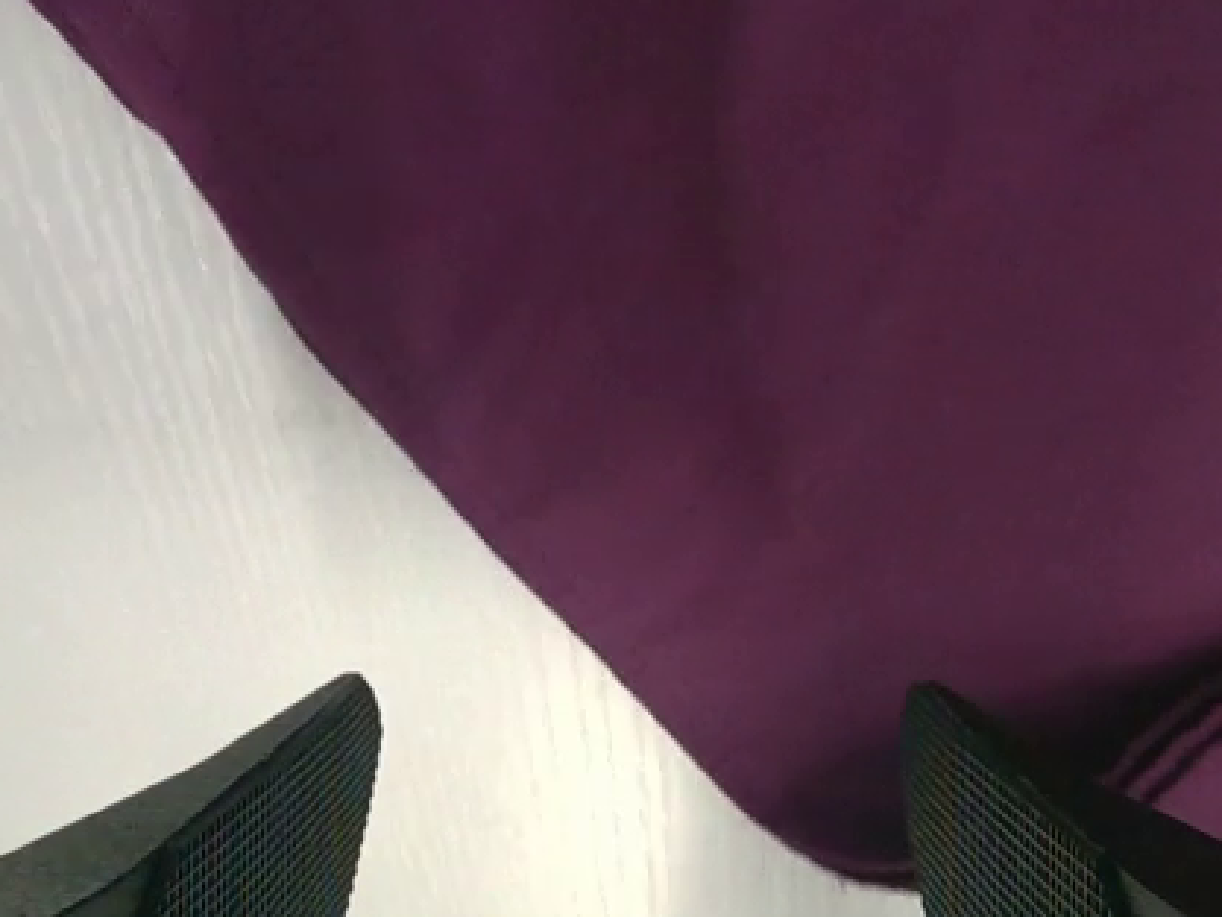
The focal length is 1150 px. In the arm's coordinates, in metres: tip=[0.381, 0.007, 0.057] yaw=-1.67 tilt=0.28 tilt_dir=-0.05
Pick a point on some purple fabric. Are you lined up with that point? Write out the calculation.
Purple fabric: pixel (991, 268)
Where the gripper would land: (641, 548)
Gap right in the image ≈ 0.048 m
Gap up in the image ≈ 0.046 m
Image right, in the arm's axes = (cos(yaw), sin(yaw)) = (cos(-1.67), sin(-1.67)) = (-0.099, -0.995)
Image up, in the arm's axes = (-sin(yaw), cos(yaw)) = (0.995, -0.099)
Move = gap right * image right + gap up * image up = 0.048 * (-0.099, -0.995) + 0.046 * (0.995, -0.099) = (0.041, -0.052) m
New position = tip + move = (0.381, 0.007) + (0.041, -0.052) = (0.422, -0.045) m
Length of the move = sqrt(0.041^2 + (-0.052)^2) = 0.066 m
Lined up (within 0.02 m)? 0.066 >= 0.02, so no
